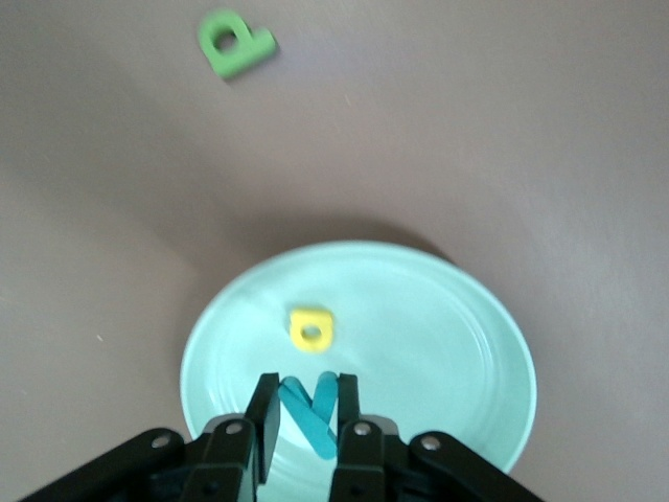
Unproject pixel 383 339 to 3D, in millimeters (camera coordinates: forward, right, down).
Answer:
(236, 27, 50)

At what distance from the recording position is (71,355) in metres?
0.257

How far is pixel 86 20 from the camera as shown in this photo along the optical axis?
191 mm

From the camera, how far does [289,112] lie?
201 millimetres

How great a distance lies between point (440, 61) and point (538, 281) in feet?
0.424

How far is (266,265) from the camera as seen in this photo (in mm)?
200

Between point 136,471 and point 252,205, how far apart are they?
0.468 ft

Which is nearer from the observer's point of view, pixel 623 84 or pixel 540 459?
pixel 623 84

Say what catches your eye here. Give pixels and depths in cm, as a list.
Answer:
- green plate [460,315]: 22.0 cm

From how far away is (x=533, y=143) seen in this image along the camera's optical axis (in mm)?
201

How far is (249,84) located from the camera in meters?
0.198

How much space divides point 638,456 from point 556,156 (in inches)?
8.26

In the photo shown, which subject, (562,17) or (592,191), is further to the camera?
(592,191)

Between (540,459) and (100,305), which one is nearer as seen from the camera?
(100,305)

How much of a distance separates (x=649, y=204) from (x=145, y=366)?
0.305 meters

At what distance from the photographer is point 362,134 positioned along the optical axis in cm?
20.3

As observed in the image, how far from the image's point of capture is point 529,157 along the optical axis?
7.99 inches

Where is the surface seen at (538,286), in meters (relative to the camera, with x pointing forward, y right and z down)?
(0.226, 0.113, 0.019)
